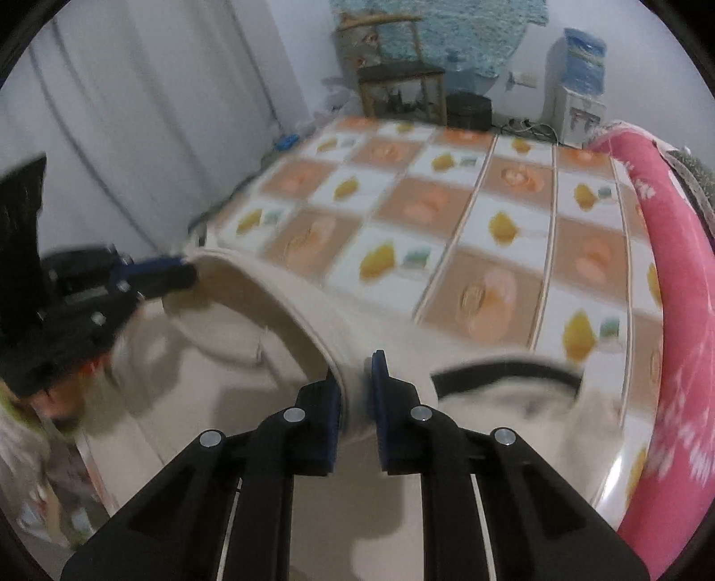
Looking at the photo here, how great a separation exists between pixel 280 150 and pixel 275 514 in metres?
1.831

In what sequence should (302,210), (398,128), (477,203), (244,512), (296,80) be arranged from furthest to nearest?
(296,80) → (398,128) → (302,210) → (477,203) → (244,512)

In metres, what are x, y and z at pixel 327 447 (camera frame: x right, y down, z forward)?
(-0.008, 0.044, 0.072)

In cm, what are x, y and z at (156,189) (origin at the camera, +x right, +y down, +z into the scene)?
(-93.6, -50.8, 100.1)

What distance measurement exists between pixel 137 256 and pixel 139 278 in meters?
1.281

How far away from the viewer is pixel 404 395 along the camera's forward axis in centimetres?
9.4

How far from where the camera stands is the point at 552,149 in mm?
292

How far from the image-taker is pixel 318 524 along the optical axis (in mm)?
132

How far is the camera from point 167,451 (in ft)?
0.605

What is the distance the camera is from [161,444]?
0.621ft

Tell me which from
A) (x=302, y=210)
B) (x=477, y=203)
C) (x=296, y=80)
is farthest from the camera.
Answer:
(x=296, y=80)

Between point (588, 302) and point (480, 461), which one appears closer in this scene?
point (480, 461)

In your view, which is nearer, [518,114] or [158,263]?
[158,263]

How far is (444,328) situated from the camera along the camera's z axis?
212 millimetres

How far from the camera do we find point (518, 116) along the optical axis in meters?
1.248

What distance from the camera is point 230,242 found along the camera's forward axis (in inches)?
13.29

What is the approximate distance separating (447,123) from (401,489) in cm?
153.8

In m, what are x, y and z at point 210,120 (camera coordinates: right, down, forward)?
(-0.740, -0.910, 1.083)

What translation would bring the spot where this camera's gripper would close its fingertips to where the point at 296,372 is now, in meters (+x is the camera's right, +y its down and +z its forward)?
(-0.033, 0.006, 0.020)

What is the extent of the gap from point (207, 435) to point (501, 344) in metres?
0.202

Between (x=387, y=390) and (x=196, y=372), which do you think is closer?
(x=387, y=390)

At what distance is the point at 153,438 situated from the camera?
19.6 cm

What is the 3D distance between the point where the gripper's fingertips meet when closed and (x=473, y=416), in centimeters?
8.2

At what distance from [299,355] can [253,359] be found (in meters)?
0.040

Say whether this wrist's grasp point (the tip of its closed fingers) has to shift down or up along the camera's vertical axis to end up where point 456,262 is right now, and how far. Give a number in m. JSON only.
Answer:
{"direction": "up", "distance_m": 0.067}

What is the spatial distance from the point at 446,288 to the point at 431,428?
17.5cm

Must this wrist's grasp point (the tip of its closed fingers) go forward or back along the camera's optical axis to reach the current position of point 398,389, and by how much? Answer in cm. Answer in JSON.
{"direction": "back", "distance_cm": 3.2}
